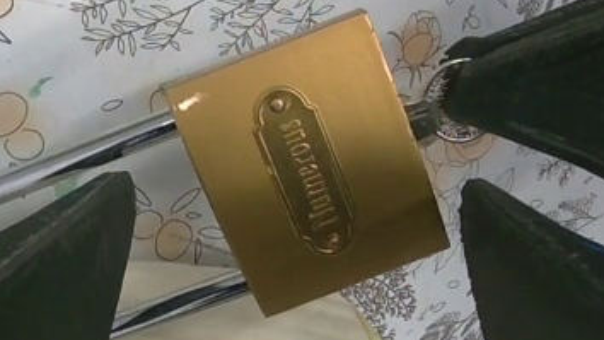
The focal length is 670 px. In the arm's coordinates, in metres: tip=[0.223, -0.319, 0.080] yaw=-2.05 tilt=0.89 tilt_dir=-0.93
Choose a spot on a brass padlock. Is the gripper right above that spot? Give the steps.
Brass padlock: pixel (297, 130)
Going straight down, the gripper lands at: (294, 193)
Error right in the image ≈ -0.005 m
Error up in the image ≈ 0.016 m
Image right, in the arm's axes = (cos(yaw), sin(yaw)) = (cos(-2.05), sin(-2.05)) = (-0.461, -0.887)
Image up, in the arm's axes = (-sin(yaw), cos(yaw)) = (0.887, -0.461)
Move = error right × image right + error up × image up = -0.005 × (-0.461, -0.887) + 0.016 × (0.887, -0.461) = (0.016, -0.003) m
New position = tip + move = (0.223, -0.319) + (0.016, -0.003) = (0.239, -0.322) m
Distance to move = √(0.016² + (-0.003)²) = 0.016 m
Lined up (within 0.02 m)? 0.016 < 0.02, so yes
